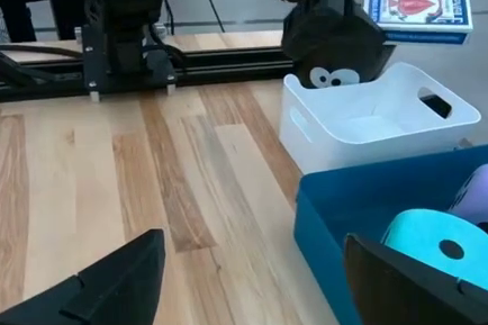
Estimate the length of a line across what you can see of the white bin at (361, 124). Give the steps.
True size ≈ 21.5 cm
Edges: (281, 125), (470, 105)
Size in pixels = √((470 - 281)² + (125 - 105)²) = 190 px
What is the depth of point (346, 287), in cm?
27.6
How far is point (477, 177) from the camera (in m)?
0.33
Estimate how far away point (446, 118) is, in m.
0.45
